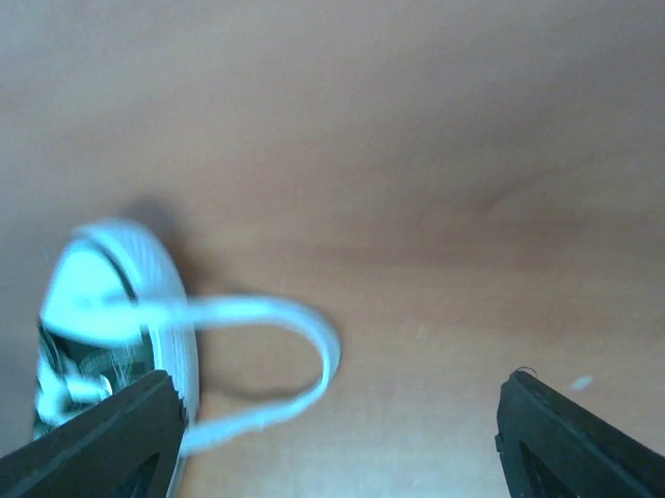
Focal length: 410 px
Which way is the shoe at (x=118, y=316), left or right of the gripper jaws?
left

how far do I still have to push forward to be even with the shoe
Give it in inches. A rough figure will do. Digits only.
3

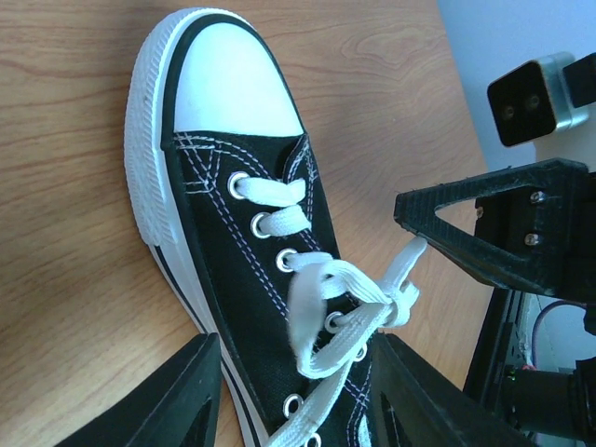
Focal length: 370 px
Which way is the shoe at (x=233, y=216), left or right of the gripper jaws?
left

